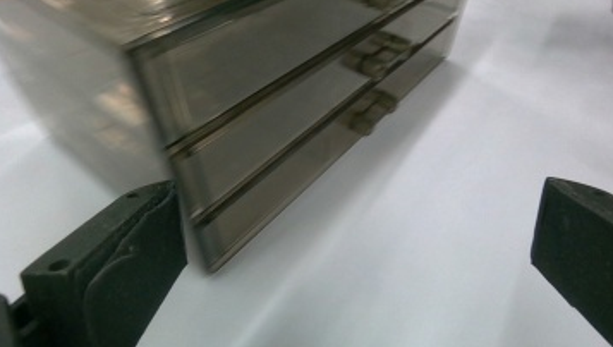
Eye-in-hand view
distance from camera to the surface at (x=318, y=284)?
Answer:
~16.0cm
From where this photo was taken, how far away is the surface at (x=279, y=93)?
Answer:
~13.7cm
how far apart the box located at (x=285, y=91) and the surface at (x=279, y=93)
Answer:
~0.4cm
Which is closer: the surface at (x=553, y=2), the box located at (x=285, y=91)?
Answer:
the box located at (x=285, y=91)
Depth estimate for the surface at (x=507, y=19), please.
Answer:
~33.2cm
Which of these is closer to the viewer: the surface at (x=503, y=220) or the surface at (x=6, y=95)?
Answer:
the surface at (x=503, y=220)
